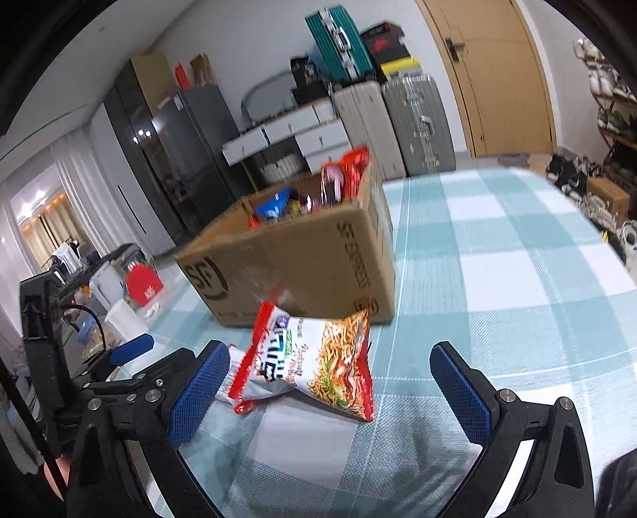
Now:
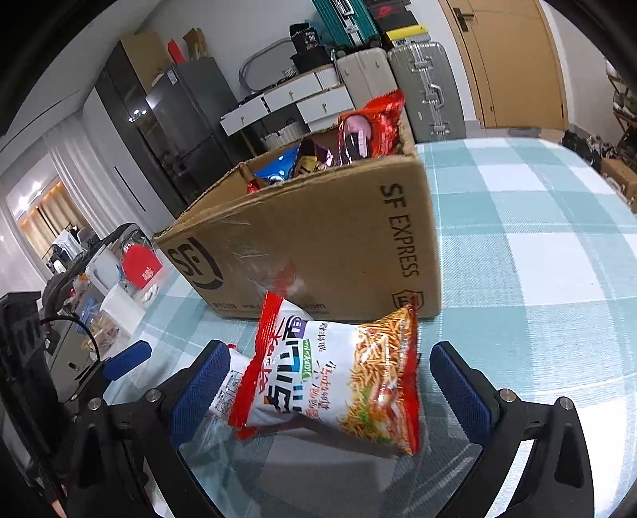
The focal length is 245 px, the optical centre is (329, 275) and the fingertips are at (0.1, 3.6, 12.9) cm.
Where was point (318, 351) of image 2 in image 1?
[296, 338]
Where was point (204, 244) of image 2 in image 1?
[216, 262]
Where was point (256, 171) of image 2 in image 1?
[256, 206]
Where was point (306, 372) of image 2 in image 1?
[287, 351]
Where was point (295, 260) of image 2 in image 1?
[284, 278]
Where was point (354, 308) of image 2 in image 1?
[326, 311]
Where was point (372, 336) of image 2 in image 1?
[334, 327]
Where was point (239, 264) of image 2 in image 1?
[243, 280]
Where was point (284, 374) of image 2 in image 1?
[272, 353]
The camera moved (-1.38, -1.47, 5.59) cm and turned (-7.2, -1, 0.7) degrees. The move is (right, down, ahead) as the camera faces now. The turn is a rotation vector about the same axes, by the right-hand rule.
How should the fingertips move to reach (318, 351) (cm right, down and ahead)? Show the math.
Same point in image 1: (296, 338)
Lens distortion: small
Corrected for the turn = (296, 338) rotated by (7.2, 1, -0.7) degrees = (302, 306)
Parallax in y = 306 - 351 = -45 px
Pixels from centre = 306 - 275 = 31 px
Depth = (focal length * move down - pixels from centre * move ahead) / parallax = (245 * (-1.47) - 31 * 5.59) / (-45) = (-360.15 - 173.29) / (-45) = -533.44 / (-45) = 11.9 cm
Right of the camera ~ -0.6 cm
Down from the camera ~ 3.8 cm
Offset = (right, down, depth) - fingertips = (-0.6, 3.8, 11.9) - (0.1, 3.6, 12.9) = (-0.7, 0.2, -1.0) cm
Between the fingers? yes
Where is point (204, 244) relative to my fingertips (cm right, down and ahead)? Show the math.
Same point in image 1: (216, 262)
Lens distortion: too large to triangulate
Estimated depth ~ 15.4 cm
Right of the camera ~ -8.8 cm
Down from the camera ~ -2.2 cm
Offset = (right, down, depth) - fingertips = (-8.8, -2.2, 15.4) - (0.1, 3.6, 12.9) = (-8.9, -5.8, 2.5) cm
Between the fingers? no
